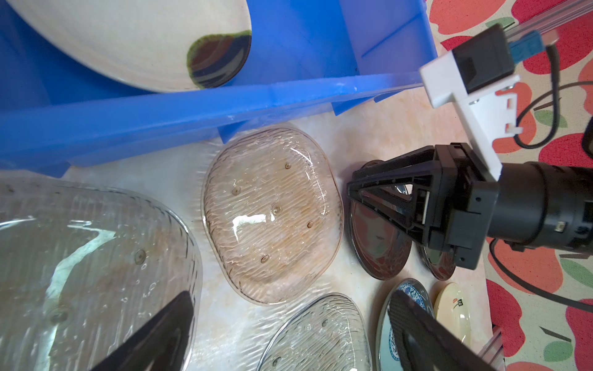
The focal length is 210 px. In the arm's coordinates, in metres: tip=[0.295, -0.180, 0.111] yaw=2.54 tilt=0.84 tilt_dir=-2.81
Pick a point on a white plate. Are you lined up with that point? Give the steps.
White plate: pixel (130, 39)
Where the gripper would land, going straight down: (224, 265)
Offset right in the image ≈ -0.078 m
Offset up in the image ≈ 0.151 m
Image right, in the arm's axes = (cos(yaw), sin(yaw)) = (cos(2.54), sin(2.54)) = (-0.824, 0.566)
Image up, in the arm's axes = (-sin(yaw), cos(yaw)) = (-0.566, -0.824)
Move = offset right × image right + offset up × image up = -0.078 × (-0.824, 0.566) + 0.151 × (-0.566, -0.824) = (-0.021, -0.169) m
Target = tip + move = (0.295, -0.180) + (-0.021, -0.169) = (0.274, -0.349) m
Length of the move = √((-0.021)² + (-0.169)²) = 0.170 m
Lined up (within 0.02 m)? 0.170 ≥ 0.02, so no
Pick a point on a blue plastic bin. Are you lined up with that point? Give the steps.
Blue plastic bin: pixel (336, 53)
Where the gripper would land, going straight down: (224, 265)
Offset right in the image ≈ 0.137 m
Offset up in the image ≈ 0.247 m
Image right, in the arm's axes = (cos(yaw), sin(yaw)) = (cos(2.54), sin(2.54)) = (-0.824, 0.566)
Image up, in the arm's axes = (-sin(yaw), cos(yaw)) = (-0.566, -0.824)
Move = offset right × image right + offset up × image up = 0.137 × (-0.824, 0.566) + 0.247 × (-0.566, -0.824) = (-0.253, -0.126) m
Target = tip + move = (0.295, -0.180) + (-0.253, -0.126) = (0.042, -0.306) m
Length of the move = √((-0.253)² + (-0.126)²) = 0.283 m
Lined up (within 0.02 m)? 0.283 ≥ 0.02, so no
